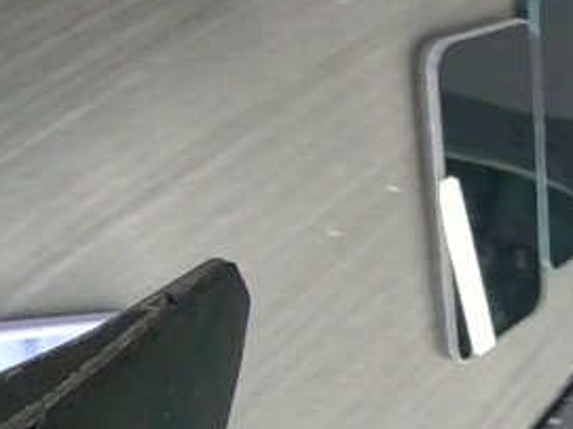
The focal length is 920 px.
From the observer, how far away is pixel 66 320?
0.937 ft

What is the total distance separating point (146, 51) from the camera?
28.9 cm

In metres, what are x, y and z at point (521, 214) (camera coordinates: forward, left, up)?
(0.417, -0.110, -0.001)

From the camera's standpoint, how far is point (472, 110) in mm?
381

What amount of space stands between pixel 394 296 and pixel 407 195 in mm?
42

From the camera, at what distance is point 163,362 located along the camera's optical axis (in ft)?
0.39

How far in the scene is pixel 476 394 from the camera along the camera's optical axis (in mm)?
430

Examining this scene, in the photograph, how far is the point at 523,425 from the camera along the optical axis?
0.46m

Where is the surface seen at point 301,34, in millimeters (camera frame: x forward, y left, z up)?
(324, -6, 63)

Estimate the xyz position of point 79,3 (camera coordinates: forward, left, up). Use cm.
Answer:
(27.3, 5.5, 5.9)

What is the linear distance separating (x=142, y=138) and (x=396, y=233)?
0.403 ft

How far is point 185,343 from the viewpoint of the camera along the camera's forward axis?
12.5 centimetres

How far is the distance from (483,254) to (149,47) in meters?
0.18

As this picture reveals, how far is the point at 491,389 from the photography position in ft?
1.44

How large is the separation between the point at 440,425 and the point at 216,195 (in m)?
0.17

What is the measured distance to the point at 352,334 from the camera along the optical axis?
36.8cm

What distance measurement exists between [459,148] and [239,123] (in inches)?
4.27
